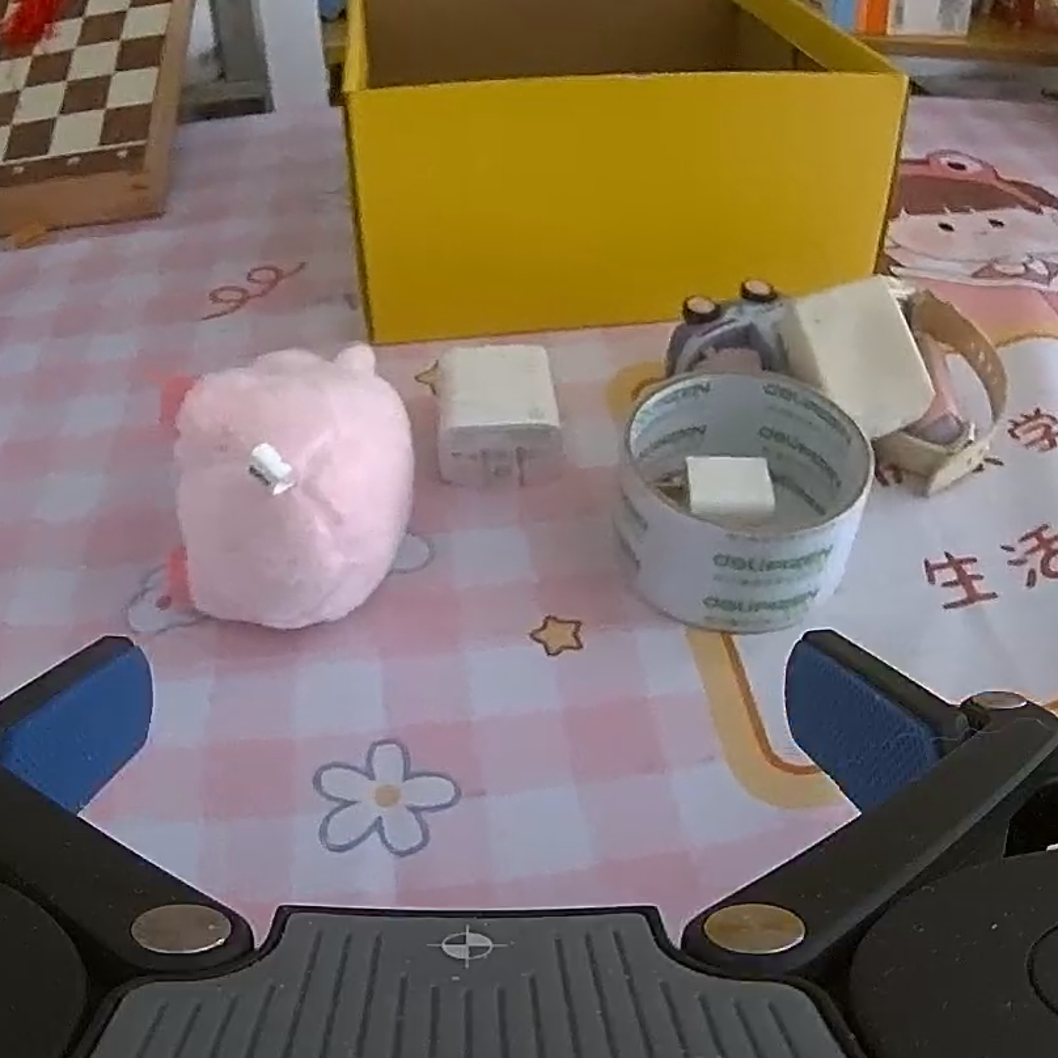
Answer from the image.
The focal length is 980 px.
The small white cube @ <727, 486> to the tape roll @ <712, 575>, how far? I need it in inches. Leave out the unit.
1.6
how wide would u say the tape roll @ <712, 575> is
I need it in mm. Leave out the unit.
75
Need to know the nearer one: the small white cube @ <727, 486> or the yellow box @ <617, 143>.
small white cube
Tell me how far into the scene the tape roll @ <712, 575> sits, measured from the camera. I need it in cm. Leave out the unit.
28.4
